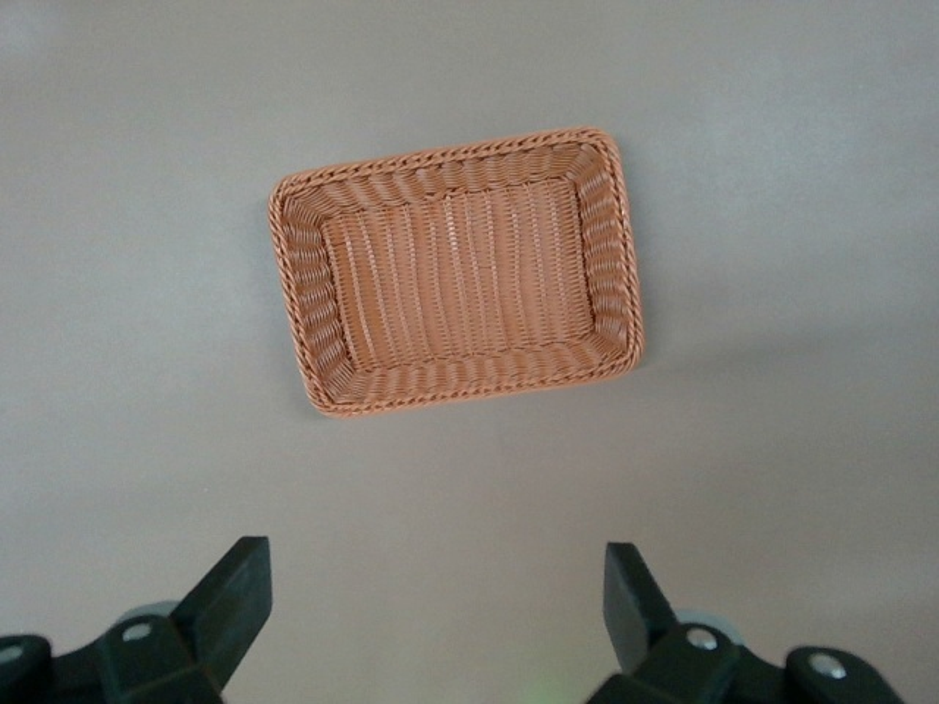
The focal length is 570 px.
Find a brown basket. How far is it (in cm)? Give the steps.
Location: (455, 272)
Endpoints: (286, 301), (632, 245)
Apparent size = sqrt((632 - 286)^2 + (301 - 245)^2) = 351 px
True size ≈ 34.4 cm
Depth = focal length * true size / apparent size = 570 * 34.4 / 351 = 55.9 cm
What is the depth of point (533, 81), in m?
0.59
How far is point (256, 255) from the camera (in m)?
0.62
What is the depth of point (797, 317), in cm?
62.1
